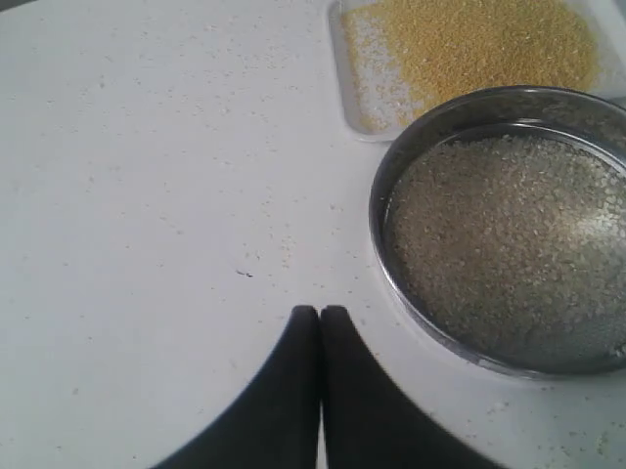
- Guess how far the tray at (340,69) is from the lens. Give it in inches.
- 18.2in
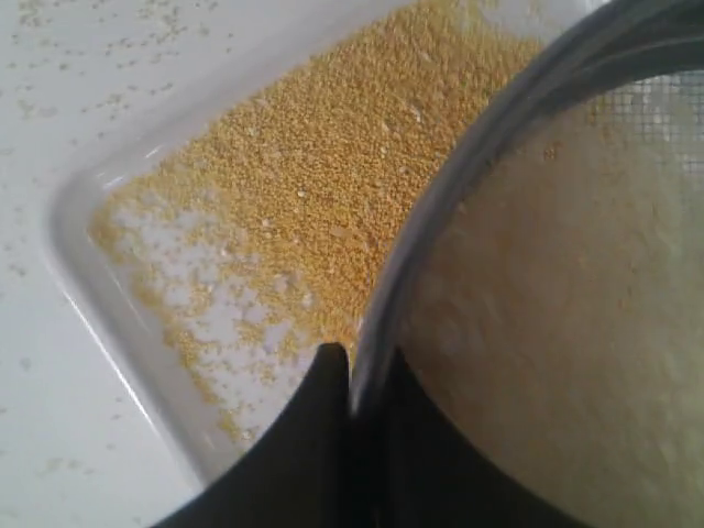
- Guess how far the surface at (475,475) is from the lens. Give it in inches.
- 2.7in
